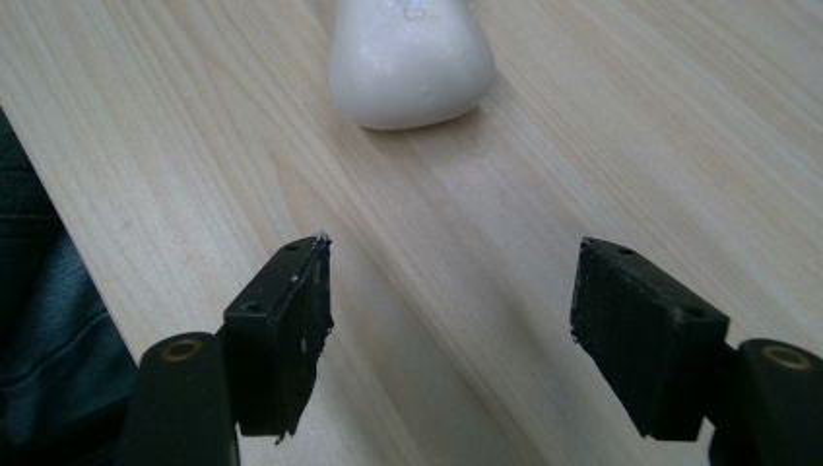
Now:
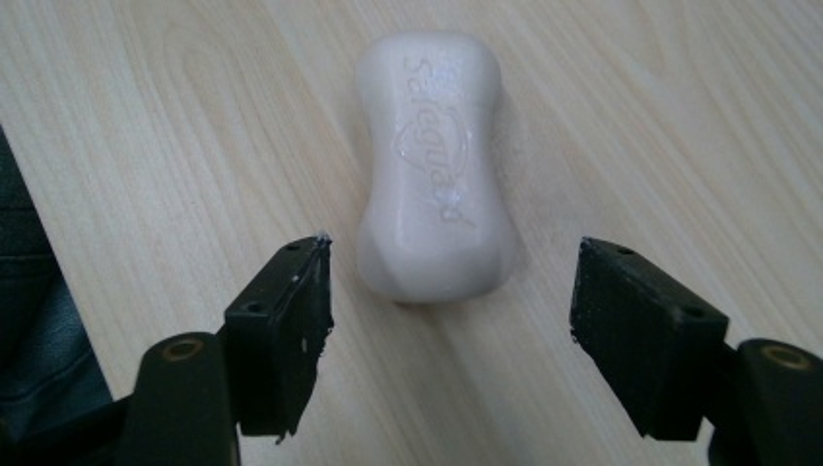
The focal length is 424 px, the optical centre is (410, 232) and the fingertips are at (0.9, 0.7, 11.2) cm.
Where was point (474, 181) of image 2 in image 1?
out of view
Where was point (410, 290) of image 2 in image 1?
[384, 101]
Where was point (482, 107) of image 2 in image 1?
out of view
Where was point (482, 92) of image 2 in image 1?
out of view
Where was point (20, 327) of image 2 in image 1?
[16, 295]
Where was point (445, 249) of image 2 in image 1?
[413, 46]
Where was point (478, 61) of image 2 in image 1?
out of view
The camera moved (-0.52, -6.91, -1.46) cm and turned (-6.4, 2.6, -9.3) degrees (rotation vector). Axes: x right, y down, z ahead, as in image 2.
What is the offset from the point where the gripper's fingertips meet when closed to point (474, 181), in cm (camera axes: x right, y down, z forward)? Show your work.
Same point in image 1: out of view, so can't triangulate
Estimated depth ≈ 12.9 cm
Right of the camera = (x - centre x) · depth / focal length = (474 - 410) · 12.9 / 424 = 1.9 cm
Down from the camera = (y - centre y) · depth / focal length = (181 - 232) · 12.9 / 424 = -1.6 cm
From the fingertips = (right, down, depth) - fingertips = (1.9, -1.6, 12.9) - (0.9, 0.7, 11.2) = (1.0, -2.3, 1.7) cm
Between the fingers? no
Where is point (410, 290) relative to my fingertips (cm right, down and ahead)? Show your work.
Same point in image 1: (384, 101)
Lens distortion: small
Corrected for the turn = (384, 101) rotated by (6.4, -2.6, 9.3) degrees = (390, 43)
Shift in y = 43 - 290 = -247 px
Pixels from centre = 43 - 232 = -189 px
Depth = (focal length · move down - pixels from centre · move ahead) / shift = (424 · (-6.91) - (-189) · (-1.46)) / (-247) = (-2929.84 - 275.94) / (-247) = -3205.78 / (-247) = 13.0 cm
Right of the camera = (x - centre x) · depth / focal length = (410 - 410) · 13.0 / 424 = 0.0 cm
Down from the camera = (y - centre y) · depth / focal length = (290 - 232) · 13.0 / 424 = 1.8 cm
From the fingertips = (right, down, depth) - fingertips = (0.0, 1.8, 13.0) - (0.9, 0.7, 11.2) = (-0.9, 1.1, 1.8) cm
Between the fingers? maybe
